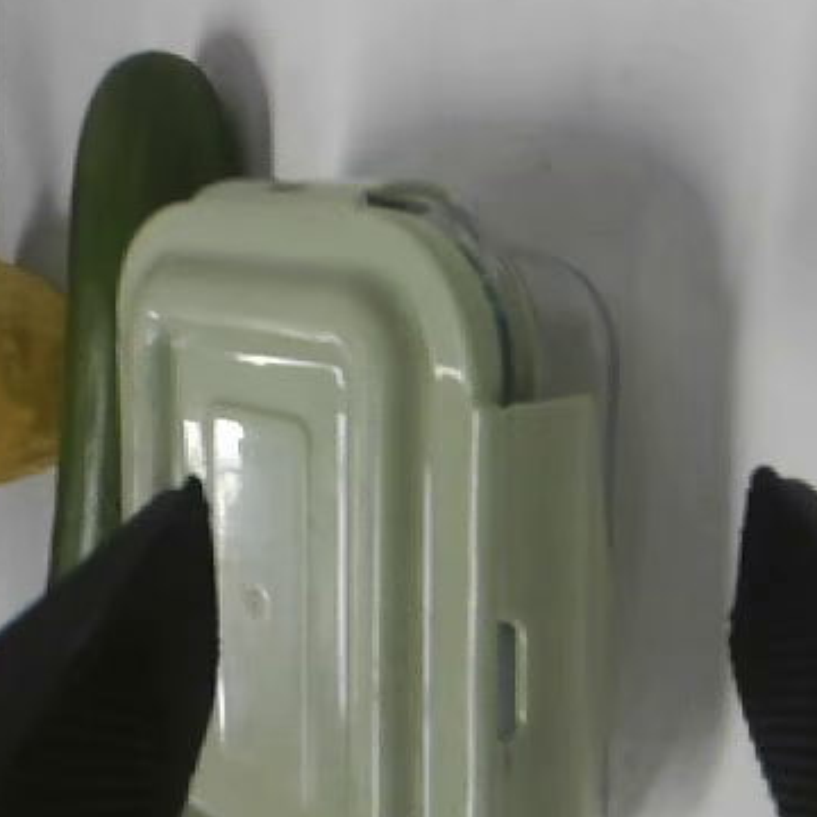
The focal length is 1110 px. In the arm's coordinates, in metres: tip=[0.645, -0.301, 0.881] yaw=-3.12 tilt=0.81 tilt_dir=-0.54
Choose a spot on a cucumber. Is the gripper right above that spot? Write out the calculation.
Cucumber: pixel (157, 137)
Where the gripper would land: (812, 459)
Gap right in the picture ≈ -0.150 m
Gap up in the picture ≈ 0.065 m
Picture right, in the arm's axes = (cos(yaw), sin(yaw)) = (cos(-3.12), sin(-3.12)) = (-1.000, -0.022)
Picture up, in the arm's axes = (-sin(yaw), cos(yaw)) = (0.022, -1.000)
Move = gap right × picture right + gap up × picture up = -0.150 × (-1.000, -0.022) + 0.065 × (0.022, -1.000) = (0.151, -0.062) m
Goal = tip + move = (0.645, -0.301) + (0.151, -0.062) = (0.796, -0.363) m
Distance to move = √(0.151² + (-0.062)²) = 0.163 m
Lined up (within 0.02 m)? 0.163 ≥ 0.02, so no
